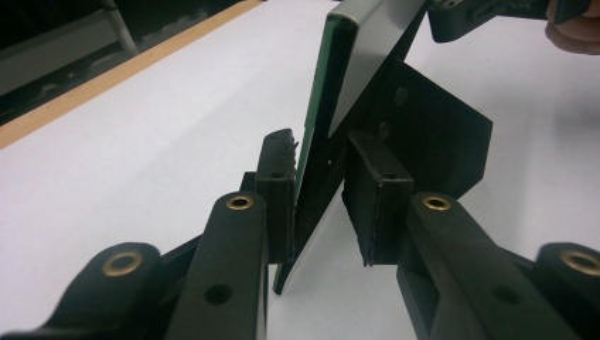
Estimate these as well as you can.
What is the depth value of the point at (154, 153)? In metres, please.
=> ~0.272m.
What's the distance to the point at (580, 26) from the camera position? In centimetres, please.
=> ~19.8cm.
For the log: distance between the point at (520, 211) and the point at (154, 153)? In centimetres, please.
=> ~28.6cm.
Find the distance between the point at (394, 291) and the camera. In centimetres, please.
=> ~17.2cm.
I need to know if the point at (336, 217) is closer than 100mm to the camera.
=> No.
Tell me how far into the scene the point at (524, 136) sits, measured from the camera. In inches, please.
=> ~9.9in.
